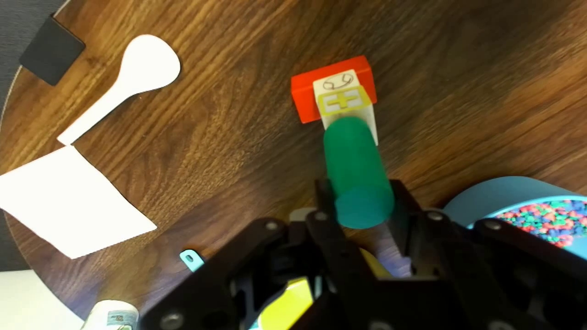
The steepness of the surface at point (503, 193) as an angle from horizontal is 65 deg.
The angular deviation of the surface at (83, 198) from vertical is 89 deg.
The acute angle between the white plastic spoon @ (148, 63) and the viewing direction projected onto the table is 54 deg.
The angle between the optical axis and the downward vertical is 38 deg.
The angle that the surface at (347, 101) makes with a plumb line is 3 deg.
